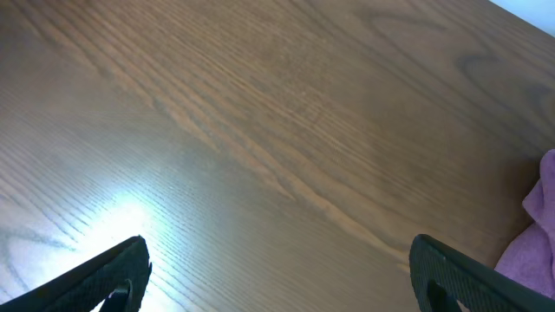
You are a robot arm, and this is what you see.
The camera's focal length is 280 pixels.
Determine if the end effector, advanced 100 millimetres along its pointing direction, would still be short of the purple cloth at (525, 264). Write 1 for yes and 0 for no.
1

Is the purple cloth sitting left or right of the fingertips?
Right.

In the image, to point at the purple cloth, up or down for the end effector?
Down.

